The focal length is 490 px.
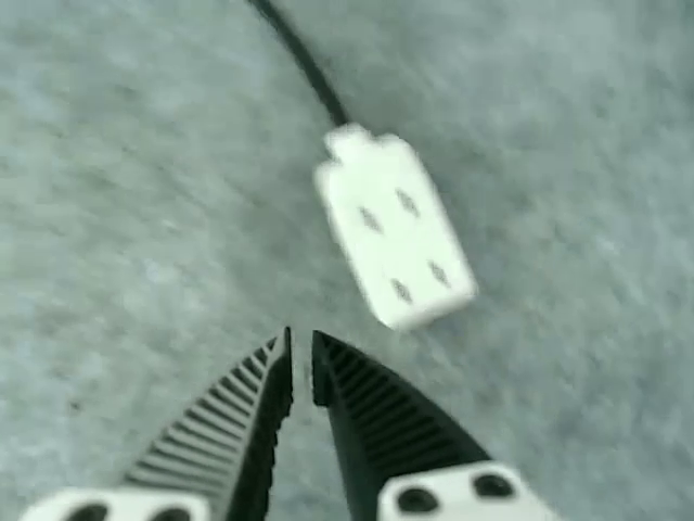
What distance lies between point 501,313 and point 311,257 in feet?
0.215

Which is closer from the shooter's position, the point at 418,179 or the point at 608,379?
the point at 418,179

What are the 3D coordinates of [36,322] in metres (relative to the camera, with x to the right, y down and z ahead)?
(-0.097, 0.020, 0.155)

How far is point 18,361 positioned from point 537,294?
0.553 ft

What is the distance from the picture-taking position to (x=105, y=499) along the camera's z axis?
7.1 centimetres

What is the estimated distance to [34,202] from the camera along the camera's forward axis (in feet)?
0.499

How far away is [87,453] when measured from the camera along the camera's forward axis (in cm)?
15.8

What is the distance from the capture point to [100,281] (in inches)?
6.10

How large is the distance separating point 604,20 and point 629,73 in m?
0.019

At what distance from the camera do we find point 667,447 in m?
0.169

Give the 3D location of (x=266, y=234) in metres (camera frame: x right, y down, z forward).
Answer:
(-0.025, -0.008, 0.157)

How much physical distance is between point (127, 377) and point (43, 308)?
34mm

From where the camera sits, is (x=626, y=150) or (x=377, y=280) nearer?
(x=377, y=280)

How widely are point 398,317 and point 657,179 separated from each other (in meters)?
0.101

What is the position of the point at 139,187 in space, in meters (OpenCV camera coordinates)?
(-0.064, -0.023, 0.153)

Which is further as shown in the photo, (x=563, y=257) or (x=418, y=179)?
(x=563, y=257)

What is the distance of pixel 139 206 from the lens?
6.06 inches

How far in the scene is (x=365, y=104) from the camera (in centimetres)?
15.6

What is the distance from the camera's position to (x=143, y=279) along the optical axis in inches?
6.13

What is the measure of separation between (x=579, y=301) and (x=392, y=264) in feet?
0.234

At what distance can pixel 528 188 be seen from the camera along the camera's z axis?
0.527 feet
